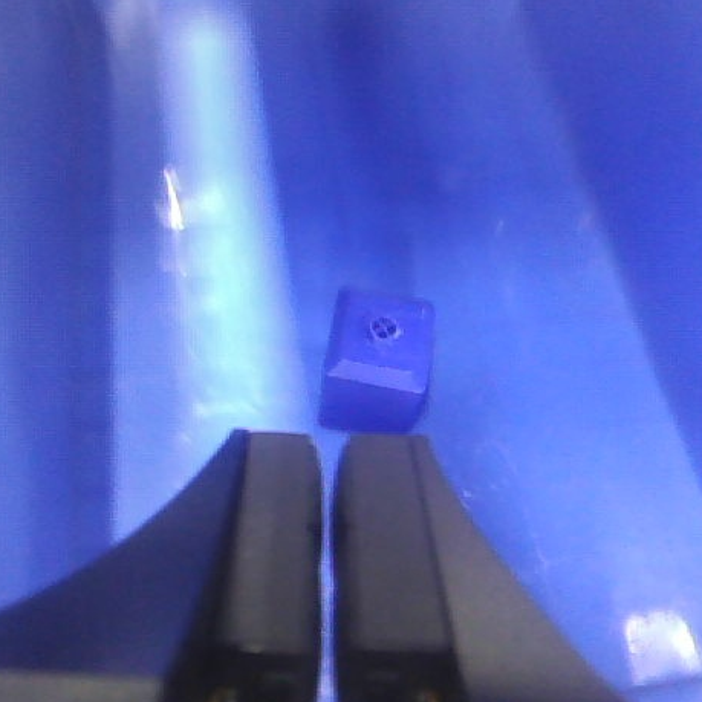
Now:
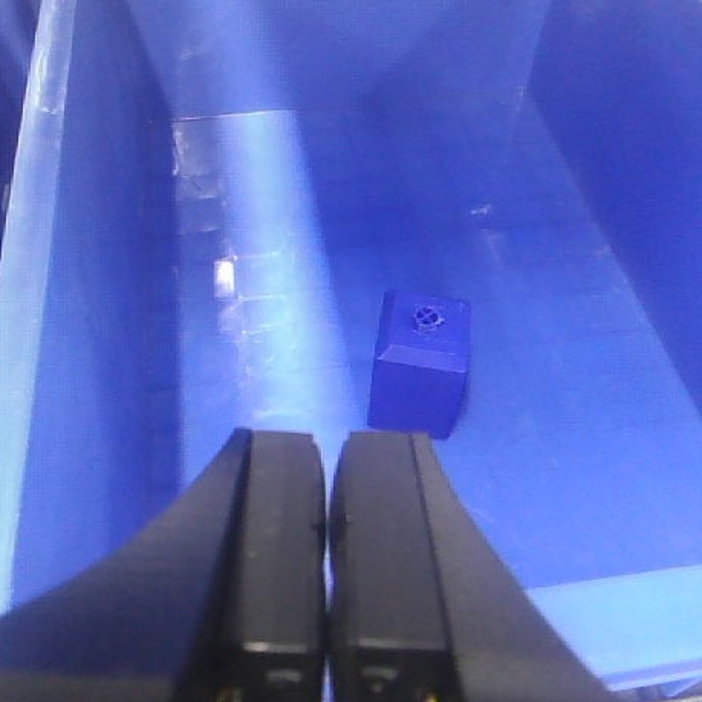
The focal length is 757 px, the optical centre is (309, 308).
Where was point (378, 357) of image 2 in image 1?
[328, 371]
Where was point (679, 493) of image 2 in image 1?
[646, 508]
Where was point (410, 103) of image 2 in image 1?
[383, 30]
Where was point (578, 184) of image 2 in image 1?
[565, 138]
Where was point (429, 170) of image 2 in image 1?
[400, 116]
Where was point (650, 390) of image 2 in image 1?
[624, 389]
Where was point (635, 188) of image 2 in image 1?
[627, 158]
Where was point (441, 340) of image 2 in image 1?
[398, 355]
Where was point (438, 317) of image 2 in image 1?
[396, 328]
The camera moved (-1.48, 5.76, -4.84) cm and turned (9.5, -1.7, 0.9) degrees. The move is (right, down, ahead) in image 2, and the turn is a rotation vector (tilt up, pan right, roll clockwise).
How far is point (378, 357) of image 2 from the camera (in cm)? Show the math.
Match in image 1: (328, 371)
Lens distortion: small
Without the rotation = (328, 371) rotated by (-9.5, 1.7, -0.9) degrees = (353, 500)
Shift in y = 500 - 357 = 143 px
Pixels from centre = 500 - 308 = 192 px
Depth = (focal length * move down - pixels from centre * move ahead) / shift = (757 * 5.76 - 192 * (-4.84)) / 143 = (4360.32 - (-929.28)) / 143 = 5289.6 / 143 = 37.0 cm
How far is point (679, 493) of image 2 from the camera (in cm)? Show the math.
Match in image 1: (646, 508)
Lens distortion: small
Without the rotation = (646, 508) rotated by (-9.5, 1.7, -0.9) degrees = (699, 648)
Shift in y = 648 - 493 = 155 px
Pixels from centre = 648 - 308 = 340 px
Depth = (focal length * move down - pixels from centre * move ahead) / shift = (757 * 5.76 - 340 * (-4.84)) / 155 = (4360.32 - (-1645.6)) / 155 = 6005.92 / 155 = 38.7 cm
